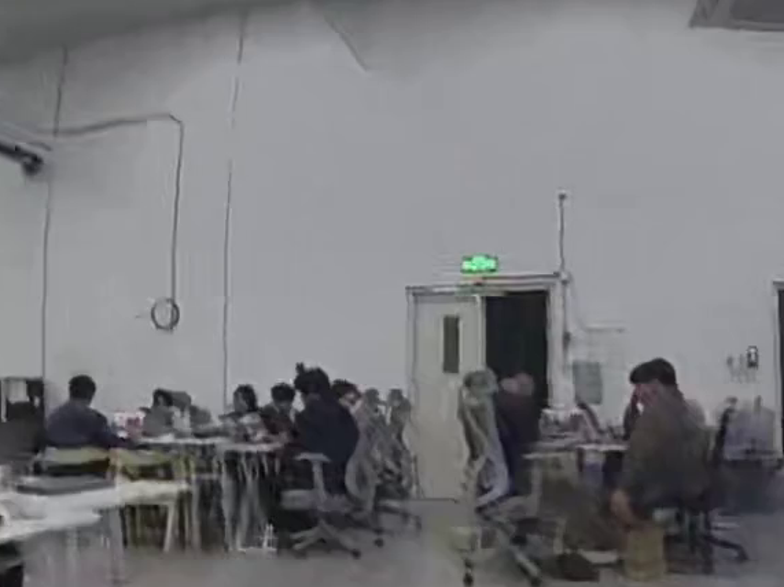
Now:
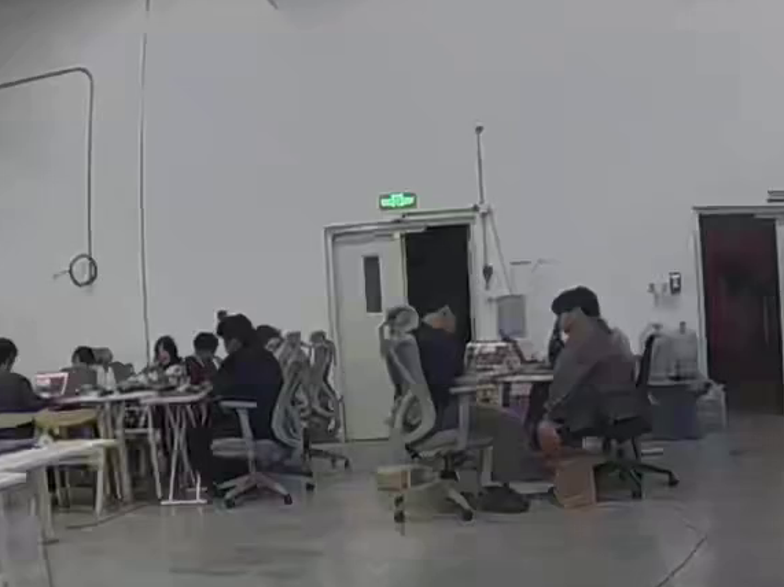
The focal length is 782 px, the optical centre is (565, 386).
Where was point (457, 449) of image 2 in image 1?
[529, 514]
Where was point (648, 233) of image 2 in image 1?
[728, 306]
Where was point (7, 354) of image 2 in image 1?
[85, 390]
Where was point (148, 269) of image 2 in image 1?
[230, 317]
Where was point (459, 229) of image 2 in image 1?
[539, 295]
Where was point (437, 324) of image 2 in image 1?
[514, 389]
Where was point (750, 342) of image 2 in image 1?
out of view
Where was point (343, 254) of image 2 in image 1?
[423, 313]
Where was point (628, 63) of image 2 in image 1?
[711, 137]
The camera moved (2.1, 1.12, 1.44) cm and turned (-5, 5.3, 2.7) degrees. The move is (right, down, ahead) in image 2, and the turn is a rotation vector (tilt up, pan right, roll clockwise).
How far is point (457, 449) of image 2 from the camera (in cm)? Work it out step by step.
In image 1: (529, 514)
Lens distortion: small
Corrected for the turn = (529, 514) rotated by (5, -5.3, -2.7) degrees = (461, 449)
Shift in x = 461 - 457 = 4 px, too small to triangulate
Depth ≈ 433.7 cm
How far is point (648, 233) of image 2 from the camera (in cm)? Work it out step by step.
In image 1: (728, 306)
Lens distortion: small
Corrected for the turn = (728, 306) rotated by (5, -5.3, -2.7) degrees = (650, 232)
Shift in x = 650 - 648 = 2 px, too small to triangulate
Depth ≈ 736.9 cm
